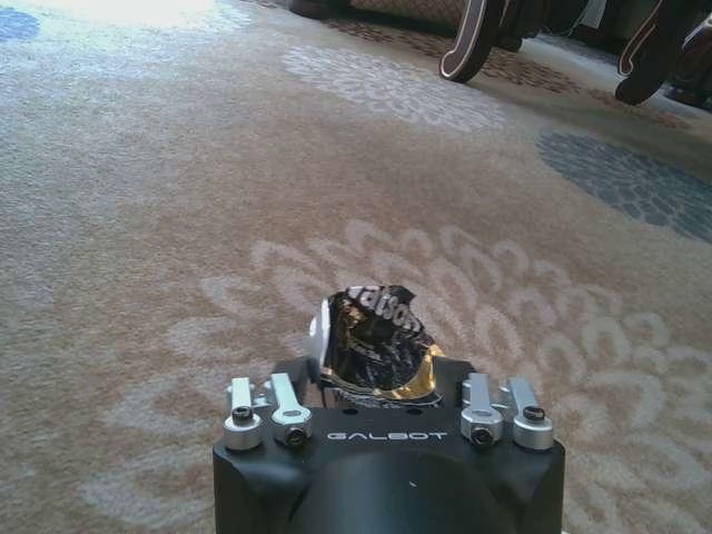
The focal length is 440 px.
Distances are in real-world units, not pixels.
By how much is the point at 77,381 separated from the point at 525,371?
0.267 m

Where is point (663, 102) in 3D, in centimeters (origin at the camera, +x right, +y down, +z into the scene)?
(106.1, -56.9, 146.2)

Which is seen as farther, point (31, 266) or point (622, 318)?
point (622, 318)

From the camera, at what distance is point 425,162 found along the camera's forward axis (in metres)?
0.551

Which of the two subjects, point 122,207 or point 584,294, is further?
point 584,294

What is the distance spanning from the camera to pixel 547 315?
13.82 inches

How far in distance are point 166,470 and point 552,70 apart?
1677mm

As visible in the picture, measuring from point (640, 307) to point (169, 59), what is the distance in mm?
693

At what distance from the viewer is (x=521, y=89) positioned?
3.537ft

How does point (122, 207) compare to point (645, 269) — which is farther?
point (645, 269)

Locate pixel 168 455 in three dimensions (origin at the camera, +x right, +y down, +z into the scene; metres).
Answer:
(-0.083, 0.084, 0.198)

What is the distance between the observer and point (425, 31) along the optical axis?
1461 millimetres

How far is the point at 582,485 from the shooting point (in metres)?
0.234

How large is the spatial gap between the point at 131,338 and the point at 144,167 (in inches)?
8.17

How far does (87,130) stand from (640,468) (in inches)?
20.60

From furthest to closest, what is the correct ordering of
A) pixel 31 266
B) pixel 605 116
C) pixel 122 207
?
1. pixel 605 116
2. pixel 122 207
3. pixel 31 266

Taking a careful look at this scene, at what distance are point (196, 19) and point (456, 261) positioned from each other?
0.833 meters

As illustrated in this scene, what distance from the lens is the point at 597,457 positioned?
9.86 inches

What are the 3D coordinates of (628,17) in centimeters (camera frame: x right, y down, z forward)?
(160.0, -146.3, 248.8)

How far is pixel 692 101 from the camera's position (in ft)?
5.025

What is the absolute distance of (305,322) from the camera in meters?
0.285

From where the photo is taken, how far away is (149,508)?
17.9 cm

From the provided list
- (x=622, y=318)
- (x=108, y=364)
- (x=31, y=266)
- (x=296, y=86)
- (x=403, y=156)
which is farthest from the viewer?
(x=296, y=86)
